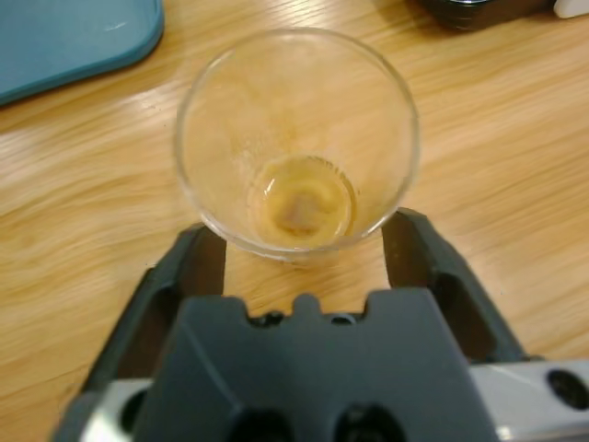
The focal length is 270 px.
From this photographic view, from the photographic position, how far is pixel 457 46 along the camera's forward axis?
177 mm

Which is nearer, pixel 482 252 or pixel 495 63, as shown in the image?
pixel 482 252

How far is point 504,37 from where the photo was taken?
177 mm

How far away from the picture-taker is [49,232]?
0.160m

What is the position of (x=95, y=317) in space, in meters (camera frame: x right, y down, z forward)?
(-0.114, 0.044, 0.151)

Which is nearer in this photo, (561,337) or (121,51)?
(561,337)

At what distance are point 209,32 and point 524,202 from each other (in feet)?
0.741

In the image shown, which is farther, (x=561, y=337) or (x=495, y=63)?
(x=495, y=63)

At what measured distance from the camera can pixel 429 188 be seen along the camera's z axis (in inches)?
6.30

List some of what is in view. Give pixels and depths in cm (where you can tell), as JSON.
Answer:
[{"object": "clear glass tumbler", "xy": [298, 137]}, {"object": "teal tray", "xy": [64, 41], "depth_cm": 18.1}, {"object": "wooden table", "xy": [84, 211], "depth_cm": 16.2}, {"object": "coffee", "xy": [302, 202]}]

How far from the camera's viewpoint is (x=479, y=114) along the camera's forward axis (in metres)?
0.168

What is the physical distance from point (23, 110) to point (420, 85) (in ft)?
0.858

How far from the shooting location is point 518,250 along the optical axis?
5.99 inches

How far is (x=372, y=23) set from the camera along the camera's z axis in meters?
0.181

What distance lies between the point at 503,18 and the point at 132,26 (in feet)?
0.815

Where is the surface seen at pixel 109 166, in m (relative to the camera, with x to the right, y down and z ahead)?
(-0.117, -0.045, 0.167)

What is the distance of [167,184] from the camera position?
0.164m

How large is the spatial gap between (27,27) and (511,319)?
1.224 ft
